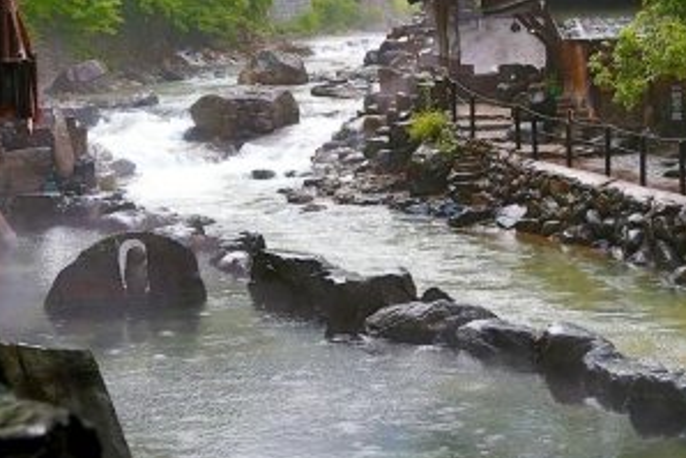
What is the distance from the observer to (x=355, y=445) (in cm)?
1174

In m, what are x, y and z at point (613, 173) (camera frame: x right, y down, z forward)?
(5.47, -1.11, 23.63)

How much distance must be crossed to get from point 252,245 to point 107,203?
22.4 feet

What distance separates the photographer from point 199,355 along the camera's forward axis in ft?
50.7

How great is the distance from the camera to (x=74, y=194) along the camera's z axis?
2772cm

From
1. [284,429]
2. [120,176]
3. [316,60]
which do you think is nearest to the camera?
[284,429]

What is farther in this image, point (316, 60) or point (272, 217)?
point (316, 60)

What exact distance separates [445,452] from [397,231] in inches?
525

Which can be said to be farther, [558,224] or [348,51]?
[348,51]

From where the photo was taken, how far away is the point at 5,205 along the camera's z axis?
26.5 m

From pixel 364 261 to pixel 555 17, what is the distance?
393 inches

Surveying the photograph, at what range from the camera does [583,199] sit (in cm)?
2275

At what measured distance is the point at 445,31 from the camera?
37.5 metres

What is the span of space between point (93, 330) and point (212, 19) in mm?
34821

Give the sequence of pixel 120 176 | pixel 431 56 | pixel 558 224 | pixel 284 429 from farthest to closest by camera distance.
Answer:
1. pixel 431 56
2. pixel 120 176
3. pixel 558 224
4. pixel 284 429

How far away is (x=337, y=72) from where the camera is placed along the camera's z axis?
4978cm

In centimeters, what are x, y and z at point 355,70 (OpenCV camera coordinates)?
(53, -672, 4979)

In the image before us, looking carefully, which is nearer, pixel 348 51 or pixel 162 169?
pixel 162 169

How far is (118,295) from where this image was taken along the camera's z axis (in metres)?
18.2

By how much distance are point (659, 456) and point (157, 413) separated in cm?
532

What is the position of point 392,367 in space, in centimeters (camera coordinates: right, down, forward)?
(61, 167, 1449)

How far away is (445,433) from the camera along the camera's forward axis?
12.0 meters

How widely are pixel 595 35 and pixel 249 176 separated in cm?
1050
